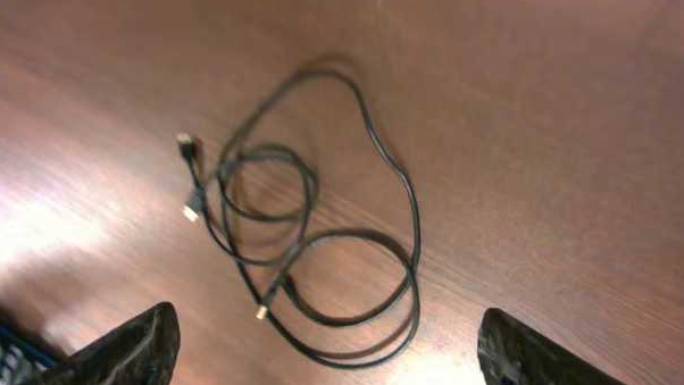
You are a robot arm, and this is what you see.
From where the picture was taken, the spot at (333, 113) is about 37.5 centimetres away.
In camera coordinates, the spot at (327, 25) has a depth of 37.0 centimetres.
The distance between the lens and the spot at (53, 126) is 44.1 centimetres.
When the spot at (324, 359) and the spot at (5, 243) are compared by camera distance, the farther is the spot at (5, 243).
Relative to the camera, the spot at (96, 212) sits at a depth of 43.7 centimetres.
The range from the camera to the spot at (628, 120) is 32.6 centimetres.
